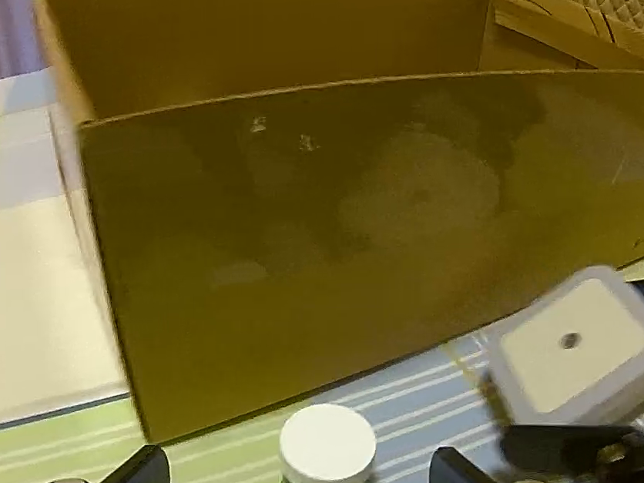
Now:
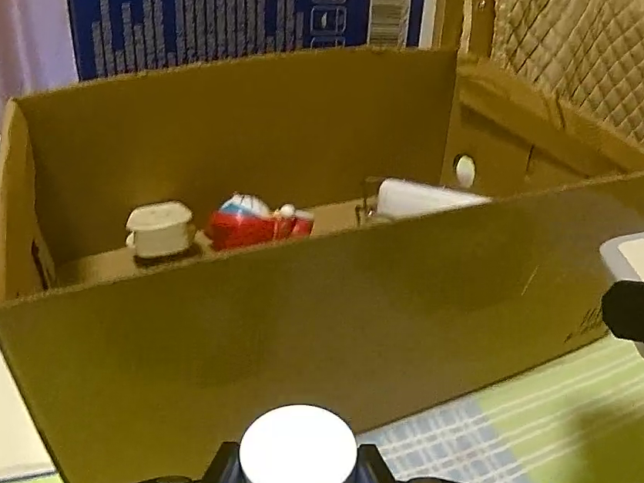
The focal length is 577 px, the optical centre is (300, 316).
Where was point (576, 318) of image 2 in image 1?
[642, 225]
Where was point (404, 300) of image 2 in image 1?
[524, 168]
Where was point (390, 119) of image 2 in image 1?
[427, 38]
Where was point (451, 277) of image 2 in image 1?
[564, 149]
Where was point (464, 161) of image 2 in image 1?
hidden
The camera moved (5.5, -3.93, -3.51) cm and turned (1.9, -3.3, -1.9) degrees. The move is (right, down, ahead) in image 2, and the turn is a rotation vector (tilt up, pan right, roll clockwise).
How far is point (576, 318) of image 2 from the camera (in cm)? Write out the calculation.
In image 1: (642, 225)
Lens distortion: too large to triangulate
Estimated depth ≈ 30.9 cm
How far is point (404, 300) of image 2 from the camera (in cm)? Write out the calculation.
In image 1: (524, 168)
Lens distortion: too large to triangulate
Estimated depth ≈ 23.1 cm
